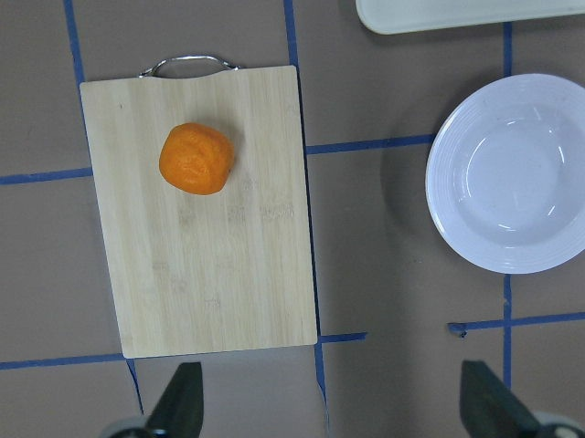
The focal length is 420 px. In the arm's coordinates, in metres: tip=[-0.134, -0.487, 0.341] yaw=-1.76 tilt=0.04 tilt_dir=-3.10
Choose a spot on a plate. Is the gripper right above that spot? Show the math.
Plate: pixel (506, 163)
Going straight down, the gripper lands at: (304, 225)
Gap right in the image ~ 0.236 m
Gap up in the image ~ 0.067 m
Image right, in the arm's axes = (cos(yaw), sin(yaw)) = (cos(-1.76), sin(-1.76)) = (-0.188, -0.982)
Image up, in the arm's axes = (-sin(yaw), cos(yaw)) = (0.982, -0.188)
Move = gap right * image right + gap up * image up = 0.236 * (-0.188, -0.982) + 0.067 * (0.982, -0.188) = (0.021, -0.244) m
New position = tip + move = (-0.134, -0.487) + (0.021, -0.244) = (-0.113, -0.731) m
Distance to move = sqrt(0.021**2 + (-0.244)**2) = 0.245 m
Lined up (within 0.02 m)? 0.245 >= 0.02, so no
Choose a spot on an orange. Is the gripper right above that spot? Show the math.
Orange: pixel (196, 161)
Going straight down, the gripper lands at: (304, 225)
Gap right in the image ~ -0.106 m
Gap up in the image ~ 0.077 m
Image right, in the arm's axes = (cos(yaw), sin(yaw)) = (cos(-1.76), sin(-1.76)) = (-0.188, -0.982)
Image up, in the arm's axes = (-sin(yaw), cos(yaw)) = (0.982, -0.188)
Move = gap right * image right + gap up * image up = -0.106 * (-0.188, -0.982) + 0.077 * (0.982, -0.188) = (0.096, 0.090) m
New position = tip + move = (-0.134, -0.487) + (0.096, 0.090) = (-0.038, -0.397) m
Distance to move = sqrt(0.096**2 + 0.090**2) = 0.132 m
Lined up (within 0.02 m)? 0.132 >= 0.02, so no
